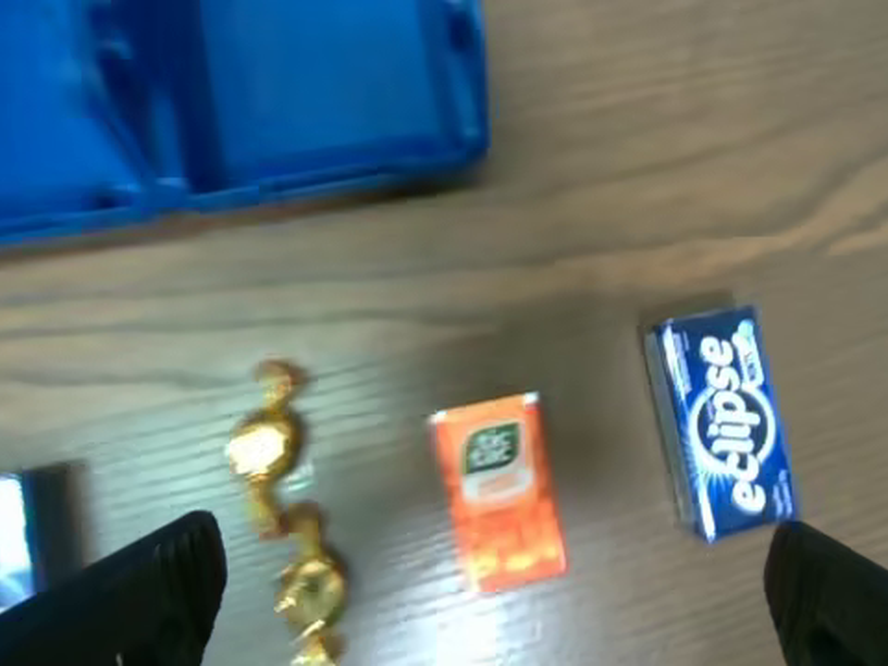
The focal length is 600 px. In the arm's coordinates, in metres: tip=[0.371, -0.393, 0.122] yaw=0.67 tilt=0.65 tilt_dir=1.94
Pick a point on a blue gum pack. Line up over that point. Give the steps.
Blue gum pack: at (722, 426)
Where the gripper would land: (428, 482)
Gap right in the picture: about 0.099 m
Gap up in the picture: about 0.022 m
Picture right, in the arm's axes = (cos(yaw), sin(yaw)) = (cos(0.67), sin(0.67)) = (0.784, 0.621)
Picture up, in the arm's axes = (-sin(yaw), cos(yaw)) = (-0.621, 0.784)
Move = gap right * picture right + gap up * picture up = 0.099 * (0.784, 0.621) + 0.022 * (-0.621, 0.784) = (0.064, 0.079) m
Goal = tip + move = (0.371, -0.393) + (0.064, 0.079) = (0.435, -0.314) m
Distance to move = sqrt(0.064^2 + 0.079^2) = 0.102 m
Already lined up (within 0.02 m)? 0.102 >= 0.02, so no
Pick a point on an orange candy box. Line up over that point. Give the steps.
Orange candy box: at (500, 489)
Where the gripper would land: (428, 482)
Gap right in the picture: about 0.024 m
Gap up in the picture: about -0.001 m
Picture right, in the arm's axes = (cos(yaw), sin(yaw)) = (cos(0.67), sin(0.67)) = (0.784, 0.621)
Picture up, in the arm's axes = (-sin(yaw), cos(yaw)) = (-0.621, 0.784)
Move = gap right * picture right + gap up * picture up = 0.024 * (0.784, 0.621) + (-0.001) * (-0.621, 0.784) = (0.019, 0.014) m
Goal = tip + move = (0.371, -0.393) + (0.019, 0.014) = (0.390, -0.379) m
Distance to move = sqrt(0.019^2 + 0.014^2) = 0.024 m
Already lined up (within 0.02 m)? 0.024 >= 0.02, so no
